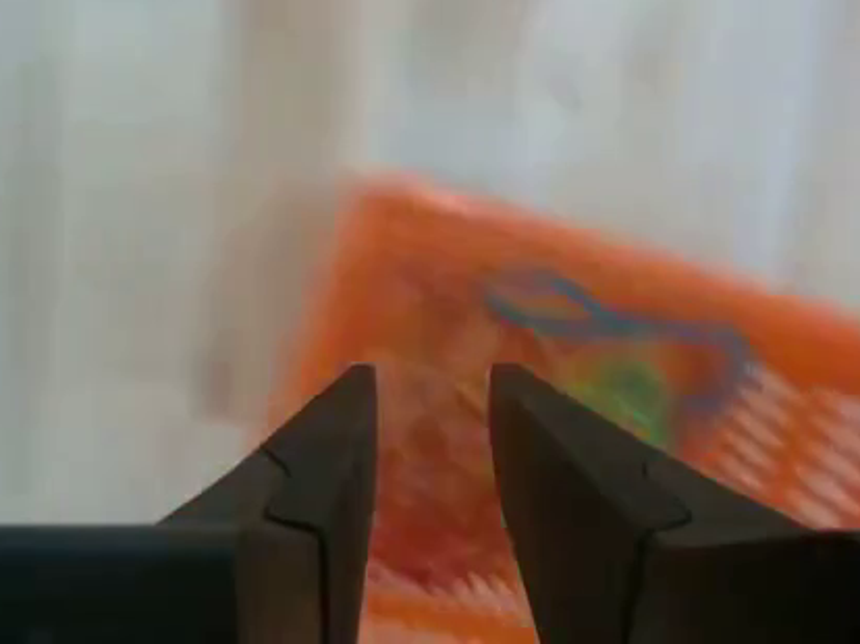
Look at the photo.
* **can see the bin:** Yes
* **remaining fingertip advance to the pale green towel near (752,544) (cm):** Not visible
